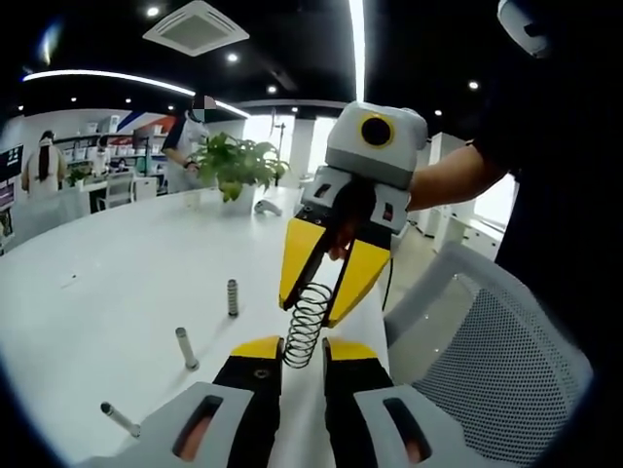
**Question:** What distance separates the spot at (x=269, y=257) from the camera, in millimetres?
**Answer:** roughly 465 mm

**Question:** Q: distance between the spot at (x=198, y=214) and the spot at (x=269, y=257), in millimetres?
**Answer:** roughly 474 mm

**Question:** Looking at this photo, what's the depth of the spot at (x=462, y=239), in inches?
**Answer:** roughly 107.3 in

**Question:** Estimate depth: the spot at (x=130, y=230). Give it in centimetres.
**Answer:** roughly 48.2 cm

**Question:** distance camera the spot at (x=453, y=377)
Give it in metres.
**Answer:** roughly 0.149 m

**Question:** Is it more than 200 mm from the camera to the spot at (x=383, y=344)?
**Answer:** yes

